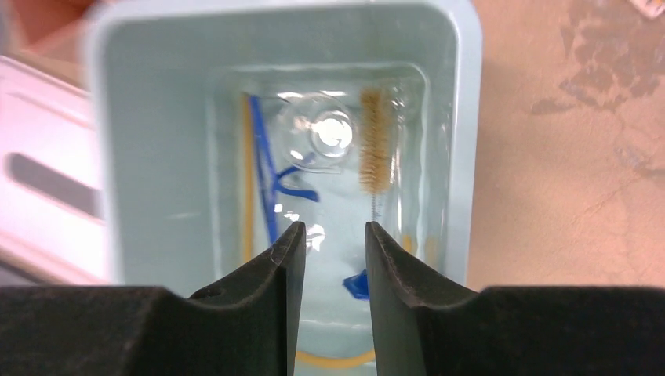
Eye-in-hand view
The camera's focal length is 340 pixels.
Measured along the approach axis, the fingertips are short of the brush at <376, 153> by 11.5 centimetres.
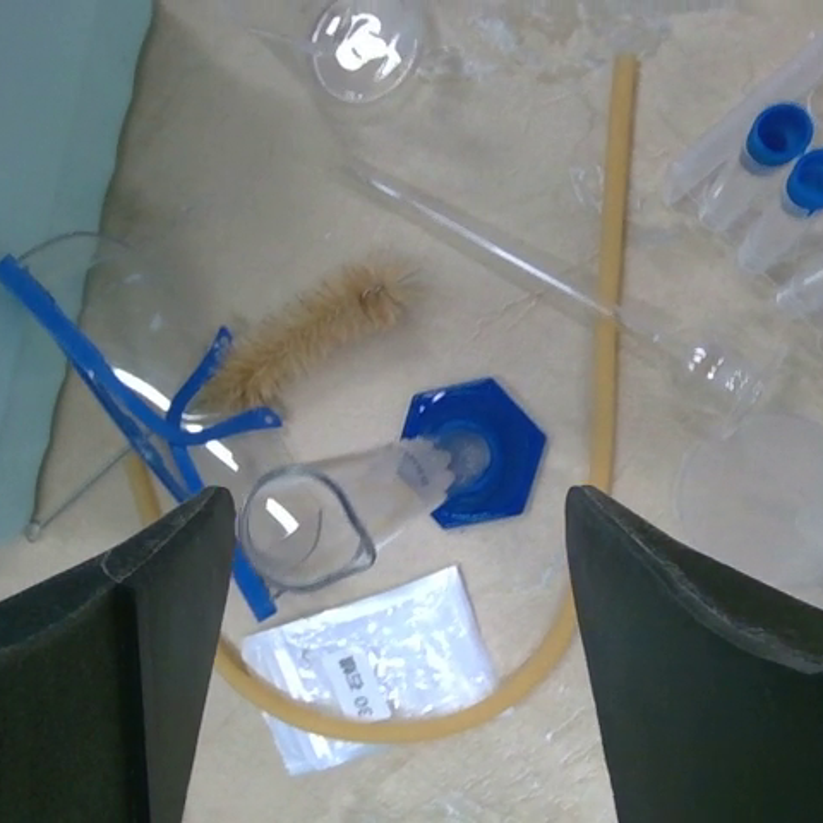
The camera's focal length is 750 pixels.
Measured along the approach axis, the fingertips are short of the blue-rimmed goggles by 8.2 centimetres.
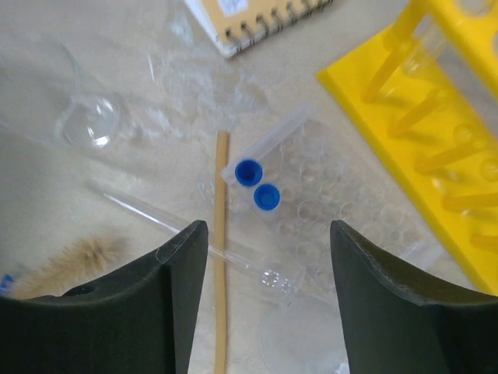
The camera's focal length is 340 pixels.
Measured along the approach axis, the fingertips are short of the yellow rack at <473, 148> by 4.7 centimetres.
